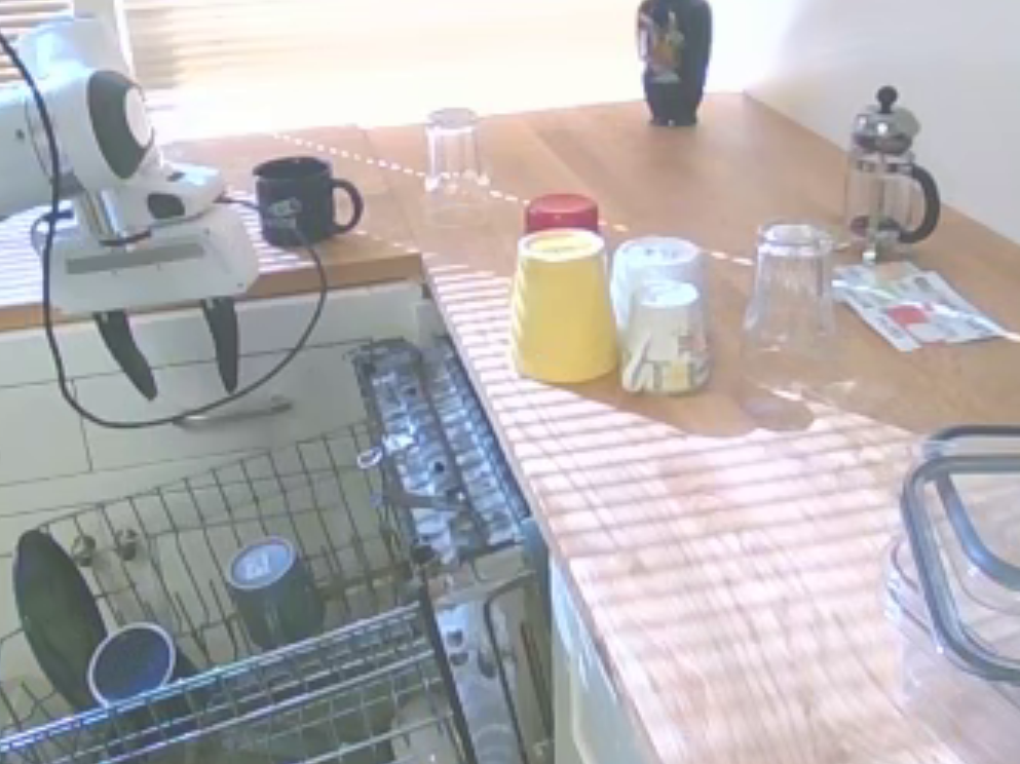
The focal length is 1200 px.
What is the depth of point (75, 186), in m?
0.93
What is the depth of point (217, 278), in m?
1.05
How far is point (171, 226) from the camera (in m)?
1.03
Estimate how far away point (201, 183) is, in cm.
103.4
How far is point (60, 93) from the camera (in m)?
0.91
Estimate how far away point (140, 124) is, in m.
0.96
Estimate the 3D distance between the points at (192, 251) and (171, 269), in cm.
2.8
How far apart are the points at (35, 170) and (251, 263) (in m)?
0.21
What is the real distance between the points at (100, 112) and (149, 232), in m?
0.16
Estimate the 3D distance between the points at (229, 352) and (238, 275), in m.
0.09
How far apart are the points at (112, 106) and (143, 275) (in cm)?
19.7
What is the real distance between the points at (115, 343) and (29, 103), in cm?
28.2
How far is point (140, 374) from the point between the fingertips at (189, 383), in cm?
4.6
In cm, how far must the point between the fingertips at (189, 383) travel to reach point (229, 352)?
5.8
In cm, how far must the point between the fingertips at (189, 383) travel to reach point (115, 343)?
7.7
